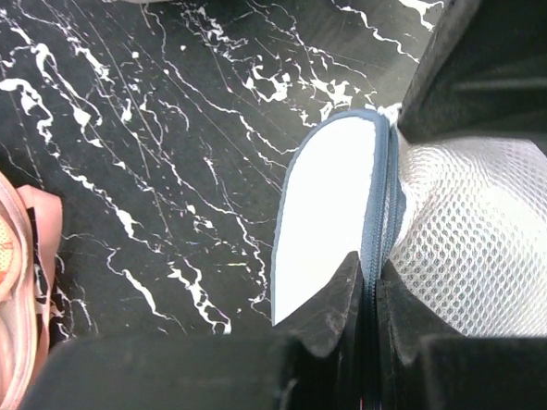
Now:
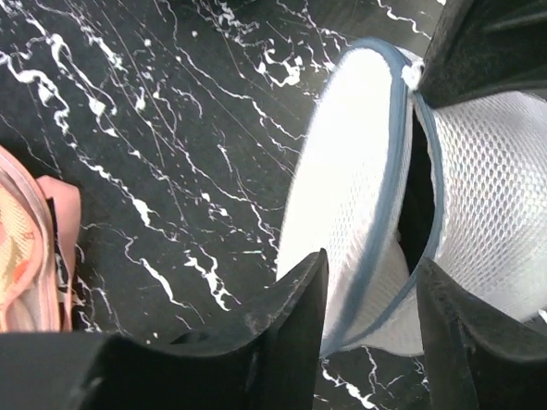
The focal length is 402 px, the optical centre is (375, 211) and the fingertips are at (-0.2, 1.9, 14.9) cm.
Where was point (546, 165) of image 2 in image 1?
[518, 191]
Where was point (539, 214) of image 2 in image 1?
[511, 237]
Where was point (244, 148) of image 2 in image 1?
[231, 161]
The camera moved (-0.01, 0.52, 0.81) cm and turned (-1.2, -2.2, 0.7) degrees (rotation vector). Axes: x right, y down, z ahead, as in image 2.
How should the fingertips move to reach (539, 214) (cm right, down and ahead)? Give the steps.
Same point in image 1: (511, 237)
Lens distortion: small, but the shift is too small to rely on once the turn is undone
Depth ≈ 18.1 cm
Right of the camera = (x − centre x) × depth / focal length = (539 − 375) × 18.1 / 402 = 7.4 cm
Down from the camera = (y − centre y) × depth / focal length = (214 − 211) × 18.1 / 402 = 0.1 cm
Offset = (right, down, depth) − fingertips = (7.4, 0.1, 18.1) − (-0.2, 1.9, 14.9) = (7.6, -1.8, 3.2) cm
Between the fingers? no
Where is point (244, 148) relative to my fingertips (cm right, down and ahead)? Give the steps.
Same point in image 1: (231, 161)
Lens distortion: small
Corrected for the turn = (231, 161) rotated by (1.2, 2.2, -0.7) degrees = (247, 155)
Disparity in y = 155 − 148 = 7 px, too small to triangulate
Depth ≈ 35.0 cm
Right of the camera = (x − centre x) × depth / focal length = (244 − 375) × 35.0 / 402 = -11.4 cm
Down from the camera = (y − centre y) × depth / focal length = (148 − 211) × 35.0 / 402 = -5.5 cm
Offset = (right, down, depth) − fingertips = (-11.4, -5.5, 35.0) − (-0.2, 1.9, 14.9) = (-11.2, -7.4, 20.1) cm
Between the fingers? no
